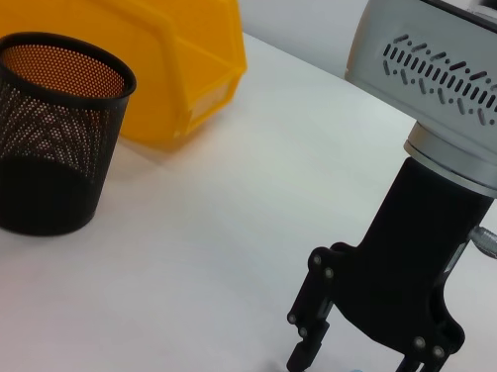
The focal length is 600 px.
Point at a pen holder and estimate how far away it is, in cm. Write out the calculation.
Pixel: (25, 181)
Edges: (38, 235), (69, 38)
Apparent size = sqrt((69 - 38)^2 + (235 - 38)^2) = 199 px
Physical size: about 12.8 cm
Depth = focal length * physical size / apparent size = 600 * 12.8 / 199 = 38.6 cm
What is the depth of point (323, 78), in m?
0.84
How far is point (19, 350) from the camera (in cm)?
31.2
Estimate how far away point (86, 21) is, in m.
0.47
